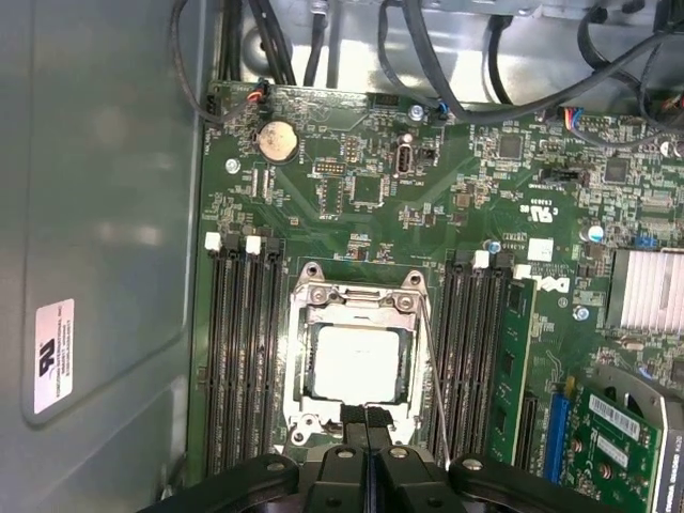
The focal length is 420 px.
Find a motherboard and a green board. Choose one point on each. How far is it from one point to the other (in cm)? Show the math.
Motherboard: at (400, 257), depth ≈ 23.0 cm
Green board: at (336, 203), depth ≈ 22.8 cm
Offset in the image plane ≈ 4.5 cm
Depth offset = 23.0 − 22.8 = 0.2 cm
Total distance = √(offset in the image plane² + depth offset²) = √(4.5² + 0.2²) = 4.5 cm
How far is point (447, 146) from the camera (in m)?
0.225
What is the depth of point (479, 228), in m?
0.229
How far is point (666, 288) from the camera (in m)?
0.220
